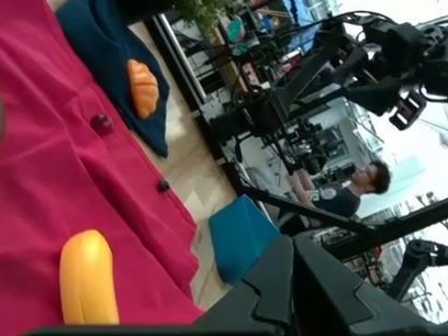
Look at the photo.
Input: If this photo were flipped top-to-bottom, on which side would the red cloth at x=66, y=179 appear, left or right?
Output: left
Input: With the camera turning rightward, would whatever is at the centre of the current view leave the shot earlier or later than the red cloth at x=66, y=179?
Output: later
